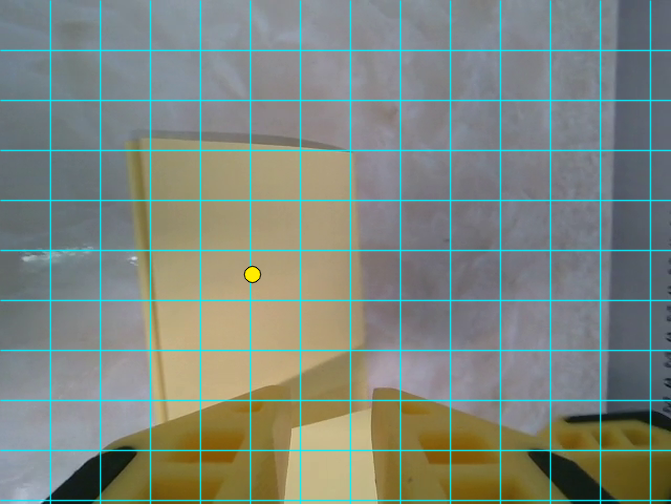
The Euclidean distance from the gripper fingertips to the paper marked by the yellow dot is 0.07 metres.
